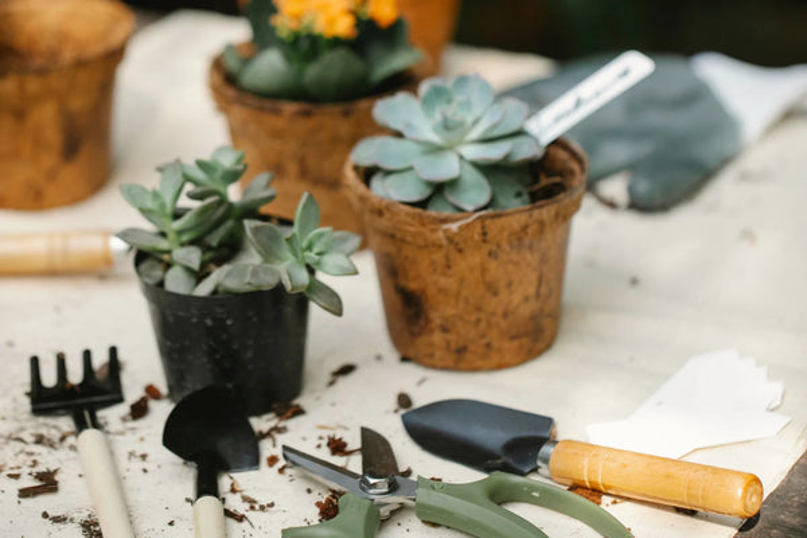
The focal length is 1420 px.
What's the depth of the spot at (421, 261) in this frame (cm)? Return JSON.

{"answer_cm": 81.1}

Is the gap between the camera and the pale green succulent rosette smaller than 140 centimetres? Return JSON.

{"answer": true}

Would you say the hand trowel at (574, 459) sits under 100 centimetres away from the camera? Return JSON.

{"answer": true}

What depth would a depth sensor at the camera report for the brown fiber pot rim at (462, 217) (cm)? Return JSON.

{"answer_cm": 78.7}

